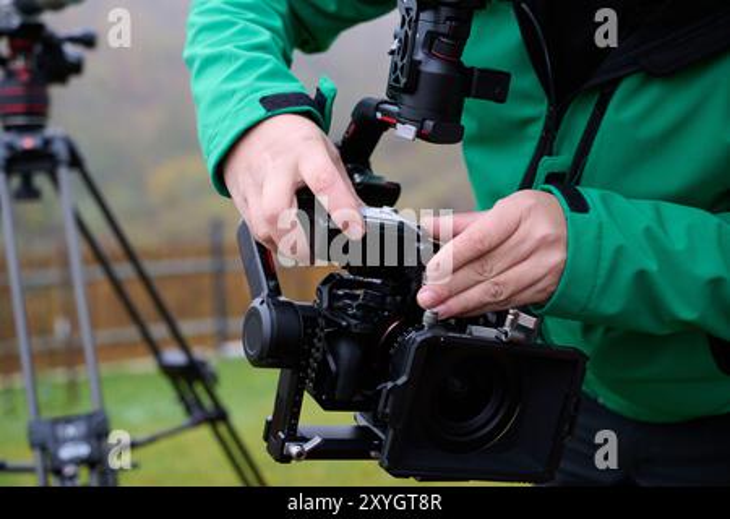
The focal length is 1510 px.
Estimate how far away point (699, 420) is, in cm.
159.2
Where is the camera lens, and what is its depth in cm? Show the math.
Position in the image: (471, 403)
Endpoints: (438, 443), (505, 362)
Span in pixels = sqrt((505 - 438)^2 + (443 - 362)^2) = 105 px
Physical span ≈ 9.6 cm
Depth = focal length * physical span / span in pixels = 1510 * 9.6 / 105 = 138.1 cm
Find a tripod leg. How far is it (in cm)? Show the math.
Position in the image: (167, 321)
Endpoints: (70, 143), (261, 484)
Span in pixels = sqrt((261 - 70)^2 + (484 - 143)^2) = 391 px
Physical span ≈ 72.8 cm
Depth = focal length * physical span / span in pixels = 1510 * 72.8 / 391 = 281.1 cm
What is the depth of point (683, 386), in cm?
153.4
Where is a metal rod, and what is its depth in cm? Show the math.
Position in the image: (80, 286)
Endpoints: (60, 162), (99, 409)
Span in pixels = sqrt((99 - 60)^2 + (409 - 162)^2) = 250 px
Physical span ≈ 42.1 cm
Depth = focal length * physical span / span in pixels = 1510 * 42.1 / 250 = 254.3 cm
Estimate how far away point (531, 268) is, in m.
1.28
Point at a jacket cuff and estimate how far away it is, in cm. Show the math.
Position in the image: (578, 255)
Endpoints: (571, 318), (579, 188)
Span in pixels = sqrt((579 - 571)^2 + (318 - 188)^2) = 130 px
Physical span ≈ 11.1 cm
Depth = focal length * physical span / span in pixels = 1510 * 11.1 / 130 = 128.9 cm
